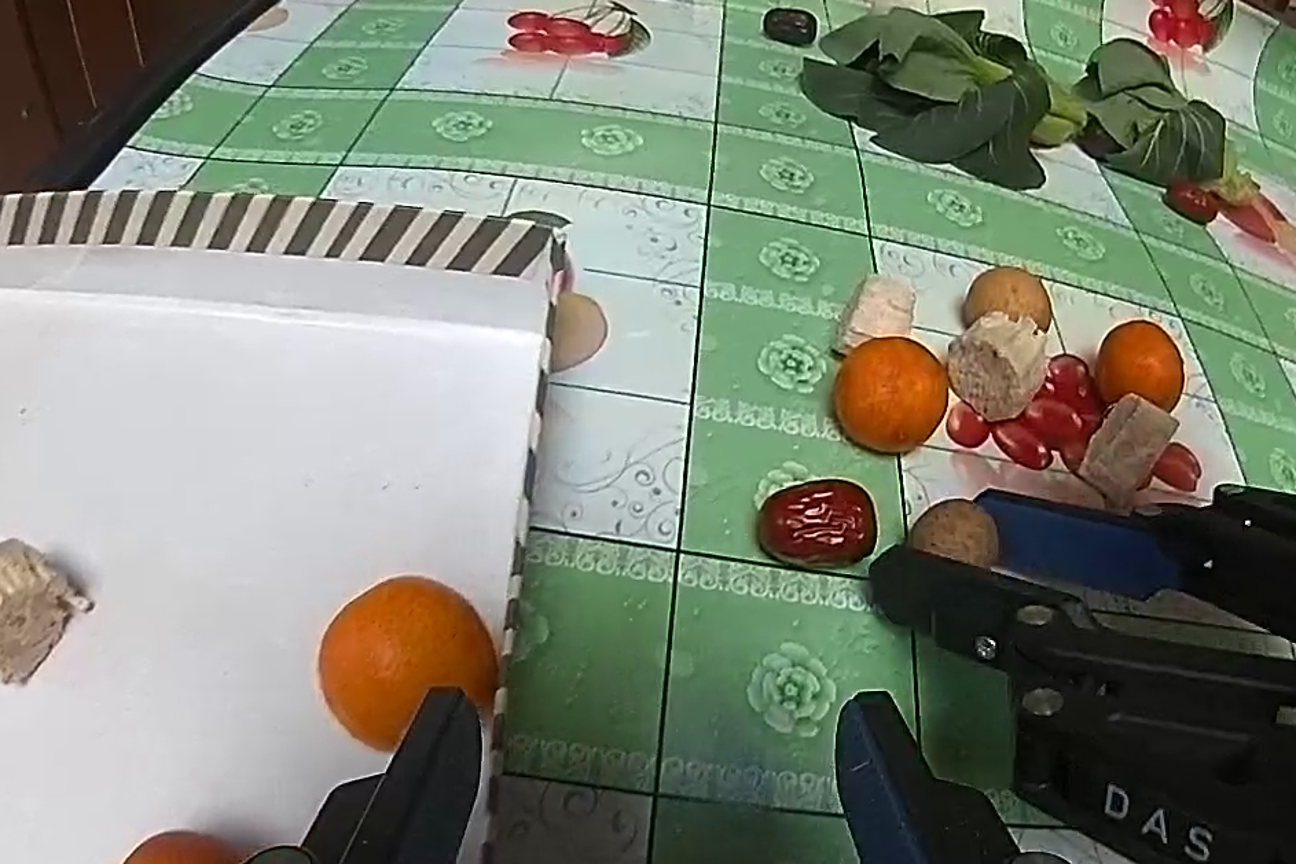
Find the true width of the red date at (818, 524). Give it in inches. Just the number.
1.1

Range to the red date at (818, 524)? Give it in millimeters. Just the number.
190

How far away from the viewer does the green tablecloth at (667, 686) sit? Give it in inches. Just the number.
7.1

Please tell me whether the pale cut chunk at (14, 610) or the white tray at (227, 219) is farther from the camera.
white tray

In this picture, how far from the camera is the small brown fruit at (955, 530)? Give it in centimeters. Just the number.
18.9

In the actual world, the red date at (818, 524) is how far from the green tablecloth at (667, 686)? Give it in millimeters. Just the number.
50

